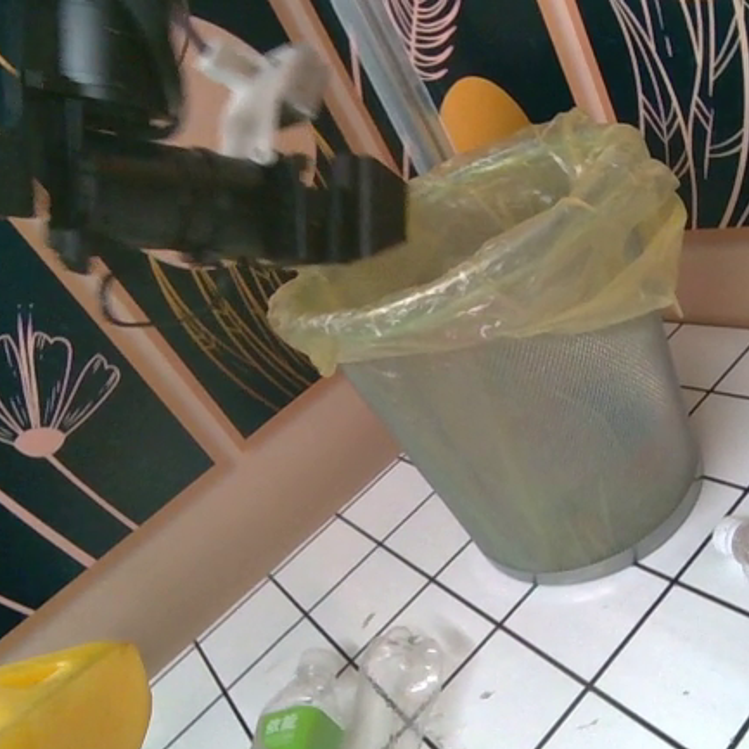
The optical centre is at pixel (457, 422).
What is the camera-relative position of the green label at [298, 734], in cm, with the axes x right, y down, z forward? [-11.2, 22.0, 47.9]
